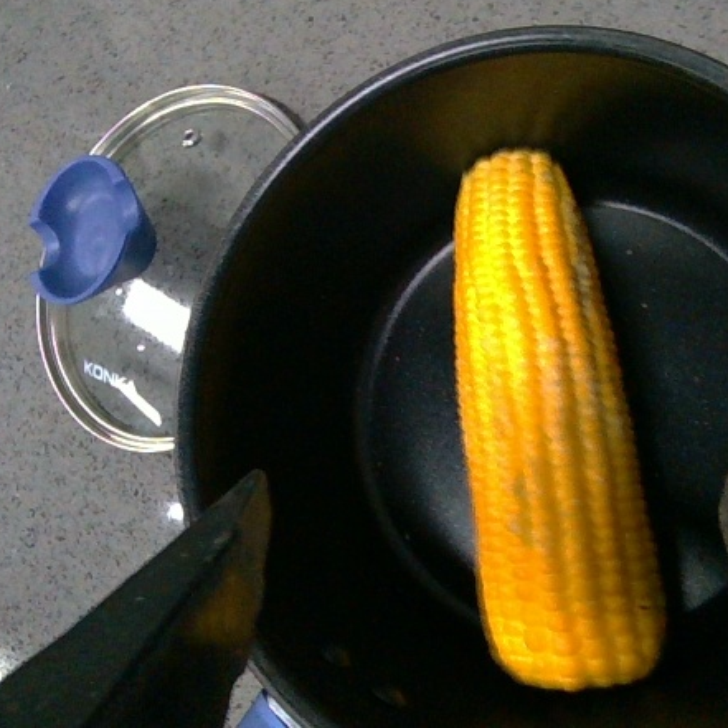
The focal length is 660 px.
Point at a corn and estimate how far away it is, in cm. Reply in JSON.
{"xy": [572, 605], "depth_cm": 16.6}
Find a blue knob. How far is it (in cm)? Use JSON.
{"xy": [91, 223], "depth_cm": 26.3}
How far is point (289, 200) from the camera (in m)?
0.19
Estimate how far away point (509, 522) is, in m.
0.17
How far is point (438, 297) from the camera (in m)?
0.24
